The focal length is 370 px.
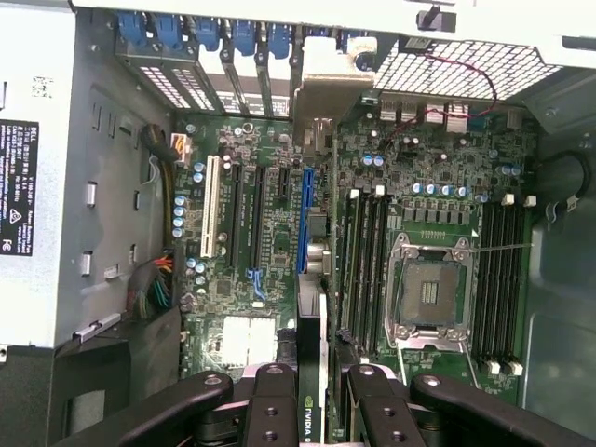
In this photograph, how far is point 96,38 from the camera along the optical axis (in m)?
0.19

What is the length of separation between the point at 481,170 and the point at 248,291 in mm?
236

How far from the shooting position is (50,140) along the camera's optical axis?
0.17 m

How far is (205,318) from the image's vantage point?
0.32 m

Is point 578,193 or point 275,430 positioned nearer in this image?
point 275,430

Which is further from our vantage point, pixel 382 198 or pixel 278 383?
pixel 382 198

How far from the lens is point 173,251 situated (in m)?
0.30

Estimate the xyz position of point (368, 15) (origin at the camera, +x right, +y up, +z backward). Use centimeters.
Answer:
(3.4, 10.2, -17.4)

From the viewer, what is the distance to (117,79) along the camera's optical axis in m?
0.22

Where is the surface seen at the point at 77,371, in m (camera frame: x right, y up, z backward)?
(-0.111, -0.073, -0.184)

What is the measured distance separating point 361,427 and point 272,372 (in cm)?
3.3

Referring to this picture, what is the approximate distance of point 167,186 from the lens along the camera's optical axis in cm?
31.1

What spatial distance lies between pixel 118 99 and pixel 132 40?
0.118 feet

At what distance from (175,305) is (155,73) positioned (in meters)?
0.18

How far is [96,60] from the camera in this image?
0.19 m

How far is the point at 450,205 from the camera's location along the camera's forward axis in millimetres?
327

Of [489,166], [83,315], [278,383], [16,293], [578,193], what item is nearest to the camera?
[278,383]

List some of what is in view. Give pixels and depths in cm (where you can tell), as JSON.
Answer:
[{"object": "gpu", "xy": [323, 340]}, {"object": "motherboard", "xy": [271, 234], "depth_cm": 32.3}, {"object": "CPU socket", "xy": [428, 293], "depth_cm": 32.7}]
